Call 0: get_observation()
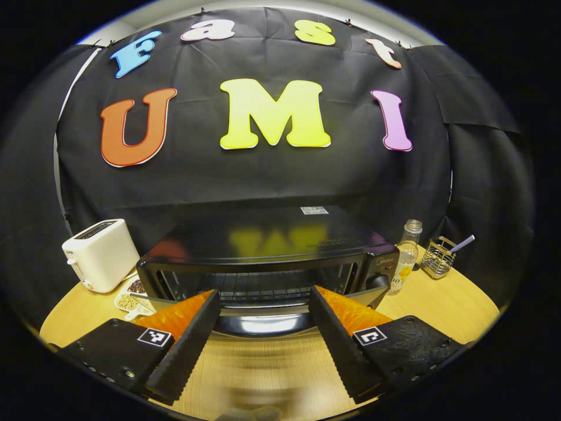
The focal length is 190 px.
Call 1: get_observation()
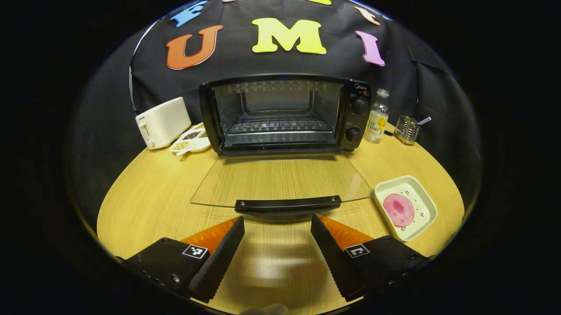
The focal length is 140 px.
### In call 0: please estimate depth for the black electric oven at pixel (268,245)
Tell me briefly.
I'd estimate 8.0 in.

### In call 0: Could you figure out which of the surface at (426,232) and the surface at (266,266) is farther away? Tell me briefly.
Probably the surface at (426,232).

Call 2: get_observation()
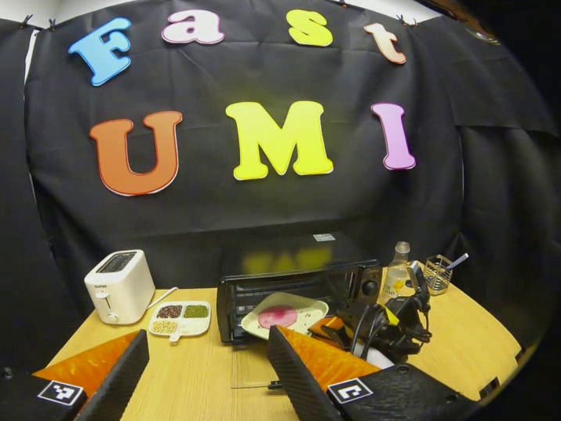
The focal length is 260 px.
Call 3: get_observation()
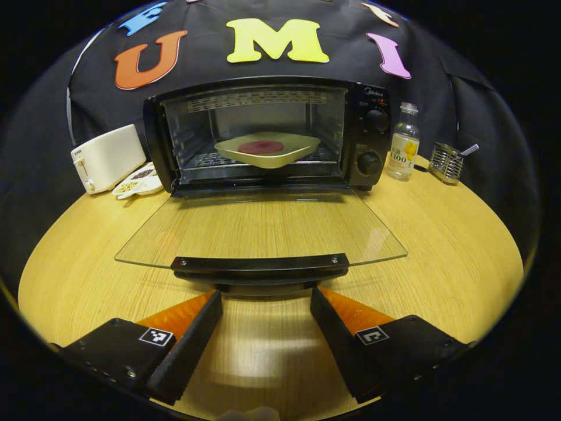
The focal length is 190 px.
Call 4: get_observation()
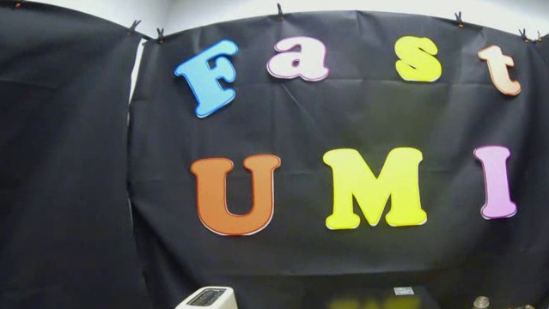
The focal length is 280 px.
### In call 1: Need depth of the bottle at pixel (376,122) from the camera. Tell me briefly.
The depth is 11.7 in.

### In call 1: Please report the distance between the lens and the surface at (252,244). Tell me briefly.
The surface at (252,244) sits about 5.7 in away.

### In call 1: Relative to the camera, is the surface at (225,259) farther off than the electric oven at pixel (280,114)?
Nope.

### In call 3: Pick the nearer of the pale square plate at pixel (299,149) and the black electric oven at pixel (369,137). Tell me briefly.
I'd say the black electric oven.

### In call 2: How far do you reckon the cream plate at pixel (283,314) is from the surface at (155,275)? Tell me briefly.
They're about 18.2 in apart.

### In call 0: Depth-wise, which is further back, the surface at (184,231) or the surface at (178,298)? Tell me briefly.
The surface at (184,231) lies farther out.

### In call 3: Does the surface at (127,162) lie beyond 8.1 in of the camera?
Yep.

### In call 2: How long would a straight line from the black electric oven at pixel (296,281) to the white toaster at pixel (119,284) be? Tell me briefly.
Roughly 14.5 in.

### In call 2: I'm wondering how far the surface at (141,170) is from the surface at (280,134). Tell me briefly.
About 17.4 in.

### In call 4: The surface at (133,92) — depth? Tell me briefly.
Approximately 37.6 in.

